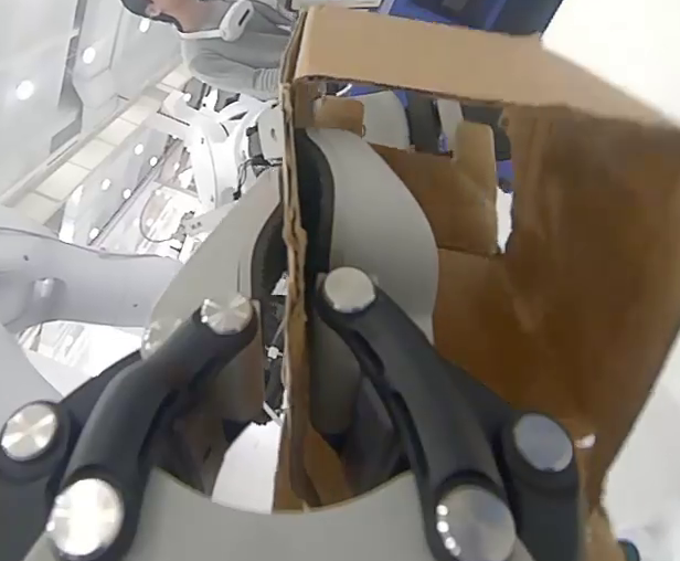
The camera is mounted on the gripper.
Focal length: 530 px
How far off is pixel [402, 250] from whoever took this picture? [metres] A rough figure will do.
=> about 0.10 m
What depth would a depth sensor at the camera report for pixel [431, 116]? [metres] A rough figure will do.
=> about 0.27 m
Q: distance between pixel [408, 402] and pixel [431, 116]? [metres] A rough figure will do.
=> about 0.23 m
